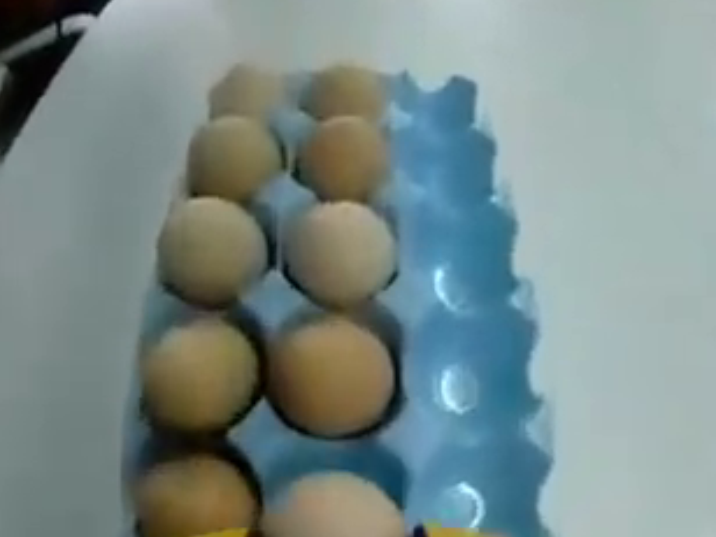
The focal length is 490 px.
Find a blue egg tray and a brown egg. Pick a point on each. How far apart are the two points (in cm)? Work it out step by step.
Blue egg tray: pixel (461, 447), depth ≈ 15.2 cm
Brown egg: pixel (233, 159), depth ≈ 18.5 cm
Difference in the image plane ≈ 13.2 cm
Depth difference = 18.5 - 15.2 = 3.3 cm
Total distance = sqrt(difference in the image plane^2 + depth difference^2) = sqrt(13.2^2 + 3.3^2) = 13.6 cm
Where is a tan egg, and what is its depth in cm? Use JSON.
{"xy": [333, 535], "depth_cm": 9.6}
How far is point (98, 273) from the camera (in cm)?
21.8
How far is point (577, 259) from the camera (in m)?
0.213
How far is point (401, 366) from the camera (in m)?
0.159
